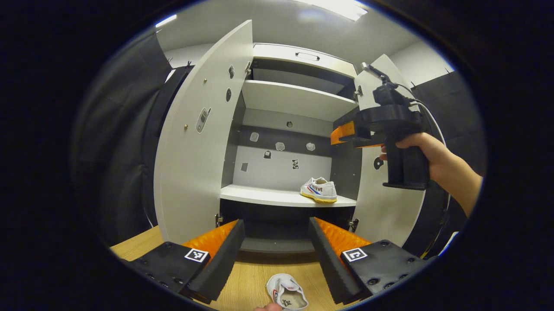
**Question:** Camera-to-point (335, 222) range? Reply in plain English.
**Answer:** In camera coordinates, point (335, 222) has a depth of 52.9 cm.

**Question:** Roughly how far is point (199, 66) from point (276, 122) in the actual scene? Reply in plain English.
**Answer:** Between point (199, 66) and point (276, 122), the distance is 57.4 cm.

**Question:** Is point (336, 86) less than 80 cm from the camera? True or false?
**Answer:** True

